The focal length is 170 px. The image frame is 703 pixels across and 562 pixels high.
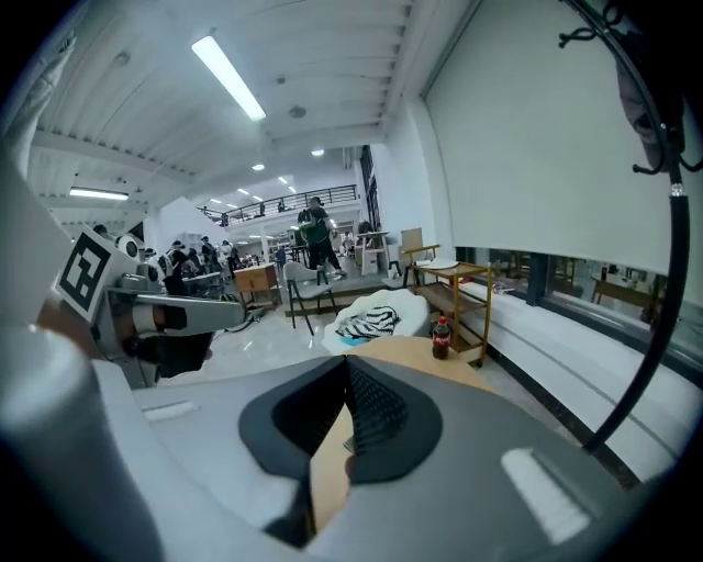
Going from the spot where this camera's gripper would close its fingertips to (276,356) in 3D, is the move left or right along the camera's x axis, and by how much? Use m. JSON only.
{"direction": "left", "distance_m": 0.697}

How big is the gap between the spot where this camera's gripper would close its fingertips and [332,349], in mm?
1134

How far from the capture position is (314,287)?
81.57 inches

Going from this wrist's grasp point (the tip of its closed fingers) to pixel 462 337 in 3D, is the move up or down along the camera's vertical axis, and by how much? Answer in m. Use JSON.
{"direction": "down", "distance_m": 0.444}

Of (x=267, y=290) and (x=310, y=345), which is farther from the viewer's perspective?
(x=267, y=290)

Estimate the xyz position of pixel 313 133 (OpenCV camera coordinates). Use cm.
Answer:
(-59.3, -252.1, 234.8)

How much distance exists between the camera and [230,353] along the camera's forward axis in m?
1.57

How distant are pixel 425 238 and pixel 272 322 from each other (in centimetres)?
235.4

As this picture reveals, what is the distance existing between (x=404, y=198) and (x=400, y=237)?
69.1 centimetres

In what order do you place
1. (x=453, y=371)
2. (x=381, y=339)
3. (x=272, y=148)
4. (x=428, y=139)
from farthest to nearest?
(x=272, y=148)
(x=428, y=139)
(x=381, y=339)
(x=453, y=371)

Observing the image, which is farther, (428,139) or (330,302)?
(330,302)

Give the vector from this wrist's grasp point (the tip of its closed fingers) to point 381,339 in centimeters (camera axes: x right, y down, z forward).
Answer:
(17.3, 25.2, 66.7)

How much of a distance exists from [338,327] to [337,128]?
10.380 feet

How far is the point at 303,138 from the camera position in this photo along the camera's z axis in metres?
2.39

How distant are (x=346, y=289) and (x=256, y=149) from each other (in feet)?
9.96

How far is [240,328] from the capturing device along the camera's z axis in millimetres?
2155

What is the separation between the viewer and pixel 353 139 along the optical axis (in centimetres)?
242.2

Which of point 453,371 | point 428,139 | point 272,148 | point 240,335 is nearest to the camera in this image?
point 453,371

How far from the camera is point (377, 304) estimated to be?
1.48 m

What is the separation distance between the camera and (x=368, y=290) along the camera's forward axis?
99.92 inches

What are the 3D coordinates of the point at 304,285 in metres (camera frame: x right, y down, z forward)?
(-0.573, 0.118, 2.188)

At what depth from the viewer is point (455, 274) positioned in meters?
0.81

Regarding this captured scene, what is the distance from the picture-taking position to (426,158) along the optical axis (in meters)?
1.45

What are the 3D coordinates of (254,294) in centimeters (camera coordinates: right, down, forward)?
(-173.1, 32.7, 285.0)

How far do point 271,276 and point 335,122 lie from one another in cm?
286.0

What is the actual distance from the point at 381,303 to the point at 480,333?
32.90 inches
